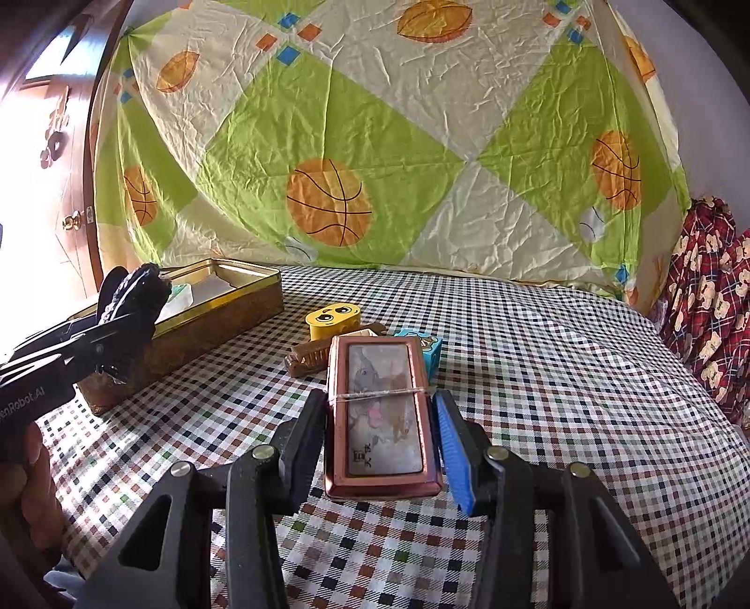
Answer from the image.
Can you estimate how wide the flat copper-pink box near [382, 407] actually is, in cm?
3.7 centimetres.

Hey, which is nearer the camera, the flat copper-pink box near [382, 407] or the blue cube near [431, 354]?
The flat copper-pink box.

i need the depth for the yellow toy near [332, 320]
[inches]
10.6 inches.

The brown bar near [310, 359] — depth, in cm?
23.6 centimetres.

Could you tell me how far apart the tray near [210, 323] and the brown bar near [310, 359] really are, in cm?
12.3 centimetres.

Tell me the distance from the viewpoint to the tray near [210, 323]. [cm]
26.3 centimetres.

